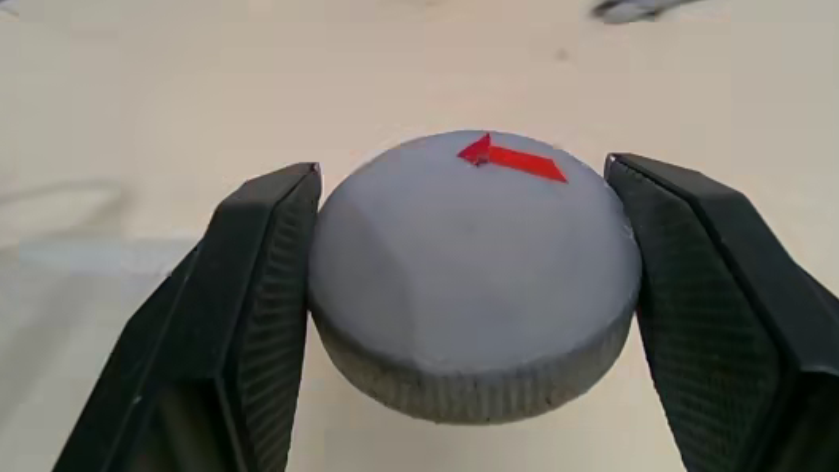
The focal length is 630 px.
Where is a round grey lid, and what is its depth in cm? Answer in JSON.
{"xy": [472, 274], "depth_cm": 8.1}
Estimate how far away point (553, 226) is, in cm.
8.6
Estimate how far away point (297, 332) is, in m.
0.08
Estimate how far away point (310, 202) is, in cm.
9.4
